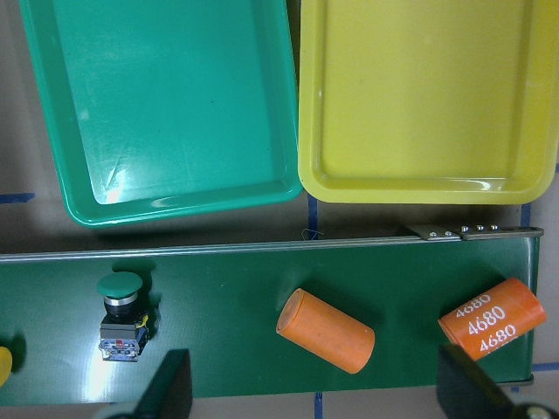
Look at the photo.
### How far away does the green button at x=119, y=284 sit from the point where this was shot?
0.38 meters

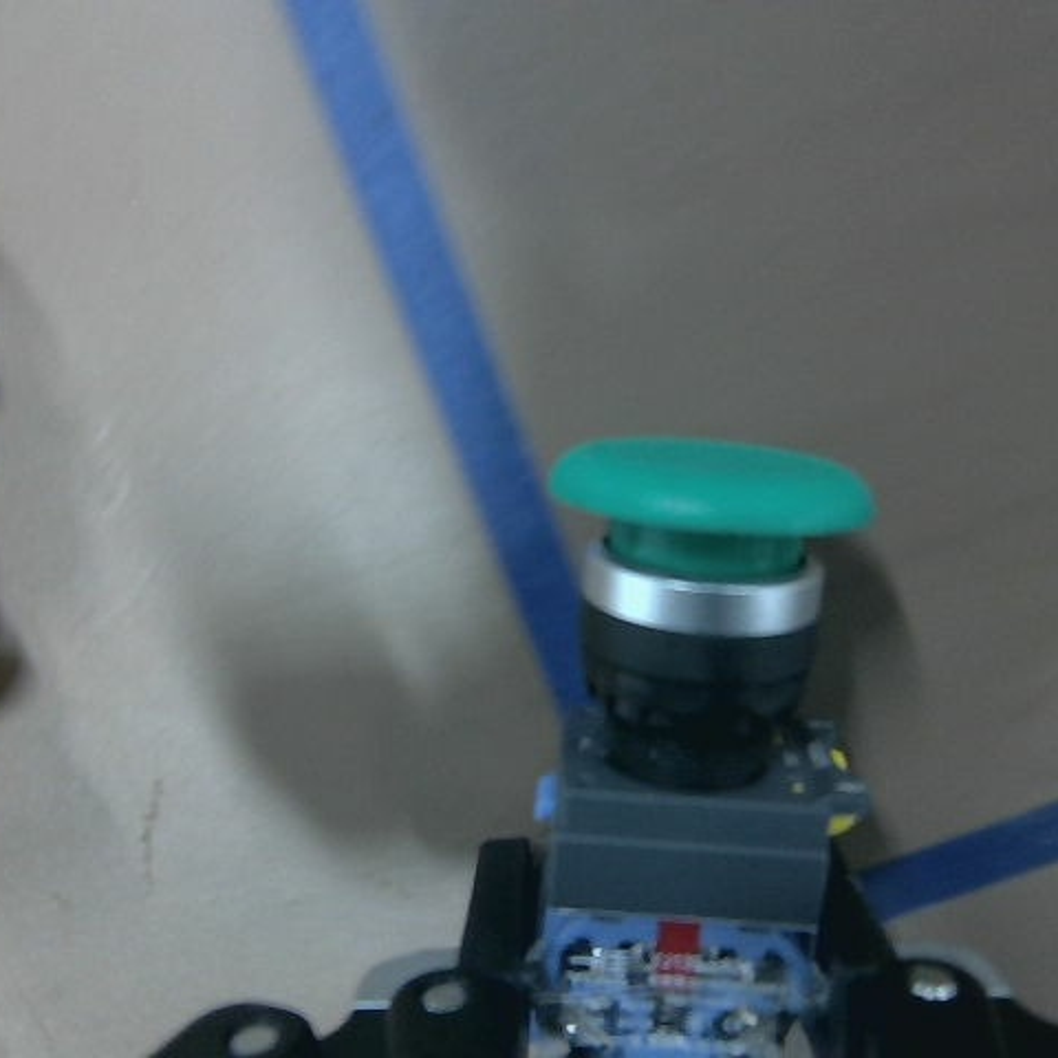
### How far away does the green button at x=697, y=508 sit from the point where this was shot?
0.12 meters

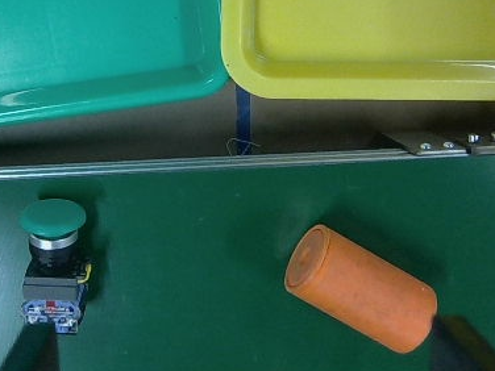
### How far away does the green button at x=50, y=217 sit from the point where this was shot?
0.37 meters

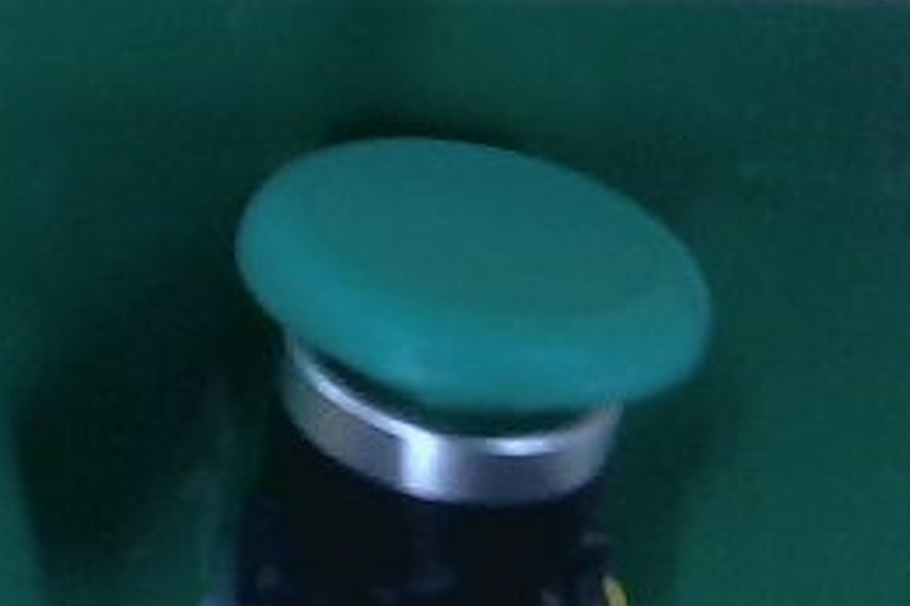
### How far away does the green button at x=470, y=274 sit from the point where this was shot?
0.14 meters

